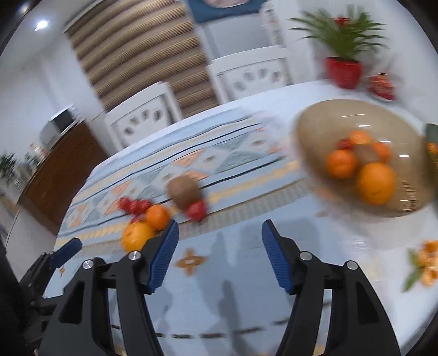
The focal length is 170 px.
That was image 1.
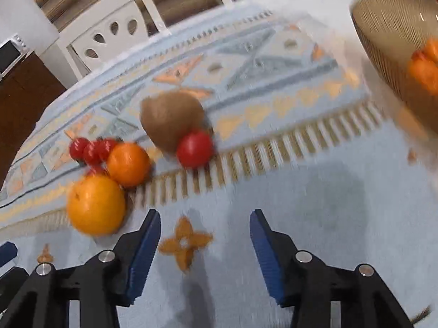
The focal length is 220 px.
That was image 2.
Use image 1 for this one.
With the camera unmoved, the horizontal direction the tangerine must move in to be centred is left.
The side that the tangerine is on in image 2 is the left.
